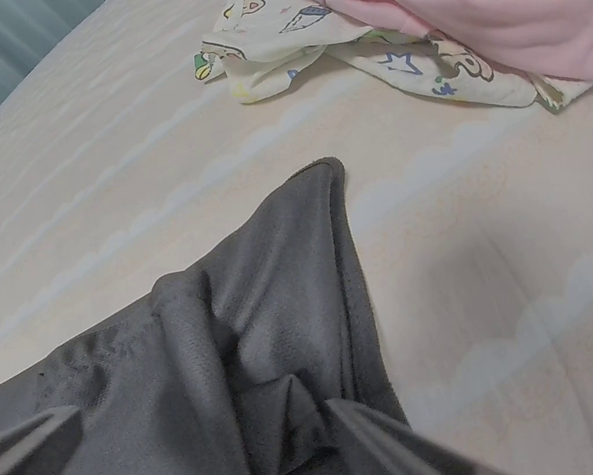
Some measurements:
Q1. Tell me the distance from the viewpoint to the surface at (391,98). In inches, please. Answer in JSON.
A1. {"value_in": 6.3}

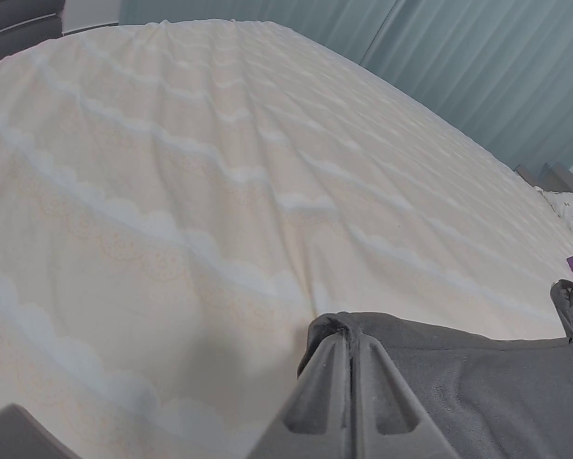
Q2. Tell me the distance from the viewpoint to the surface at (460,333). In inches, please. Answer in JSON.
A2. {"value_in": 5.7}

